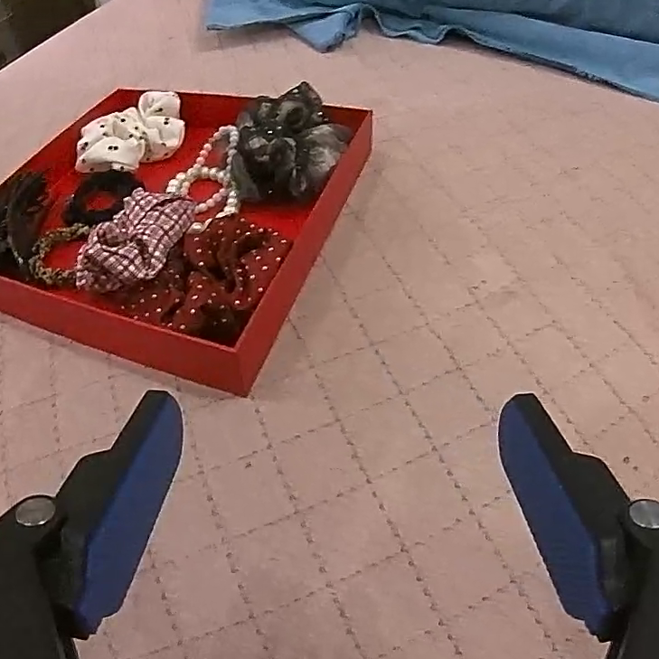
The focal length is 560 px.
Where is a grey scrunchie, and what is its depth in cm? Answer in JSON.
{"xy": [287, 152], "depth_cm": 35.1}
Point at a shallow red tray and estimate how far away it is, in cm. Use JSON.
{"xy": [133, 333], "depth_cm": 25.6}
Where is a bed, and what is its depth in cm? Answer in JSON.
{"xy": [576, 353], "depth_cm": 27.5}
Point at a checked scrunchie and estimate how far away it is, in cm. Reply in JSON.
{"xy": [139, 245], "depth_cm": 27.4}
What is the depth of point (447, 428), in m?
0.246
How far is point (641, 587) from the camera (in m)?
0.057
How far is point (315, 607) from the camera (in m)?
0.185
